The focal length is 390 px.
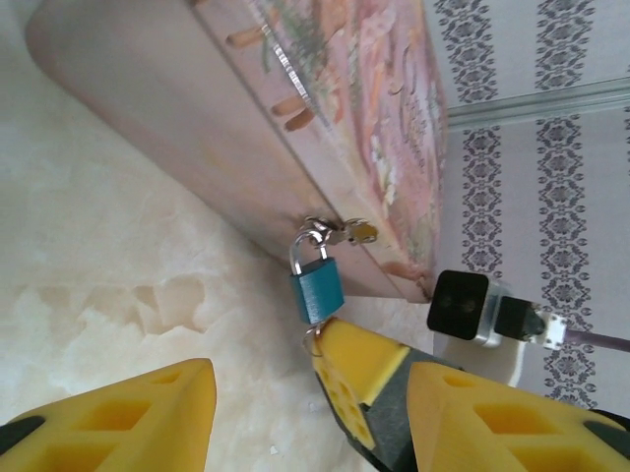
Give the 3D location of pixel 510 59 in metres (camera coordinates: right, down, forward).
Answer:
(0.345, -0.307, 0.655)

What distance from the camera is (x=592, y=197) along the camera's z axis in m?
0.672

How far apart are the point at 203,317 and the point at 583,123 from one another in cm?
80.0

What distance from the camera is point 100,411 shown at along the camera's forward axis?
0.070 meters

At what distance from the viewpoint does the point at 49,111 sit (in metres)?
0.131

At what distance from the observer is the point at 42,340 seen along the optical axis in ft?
0.418

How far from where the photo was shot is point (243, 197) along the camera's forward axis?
6.96 inches

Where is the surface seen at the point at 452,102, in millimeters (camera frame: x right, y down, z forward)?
(292, -277, 781)

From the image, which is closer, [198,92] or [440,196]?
[198,92]

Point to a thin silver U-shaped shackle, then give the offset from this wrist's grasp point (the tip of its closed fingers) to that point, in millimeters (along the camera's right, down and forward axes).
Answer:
(294, 251), offset (-7, -29, 87)

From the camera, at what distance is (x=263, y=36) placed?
0.312 feet

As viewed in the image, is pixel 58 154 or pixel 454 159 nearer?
pixel 58 154

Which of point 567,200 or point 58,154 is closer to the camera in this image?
point 58,154

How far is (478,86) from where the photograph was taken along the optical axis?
0.725 meters

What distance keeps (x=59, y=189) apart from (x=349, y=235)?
0.387 feet

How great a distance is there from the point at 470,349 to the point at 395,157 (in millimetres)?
127

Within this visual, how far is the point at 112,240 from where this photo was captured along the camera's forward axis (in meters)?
0.151

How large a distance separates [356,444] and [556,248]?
63.8cm
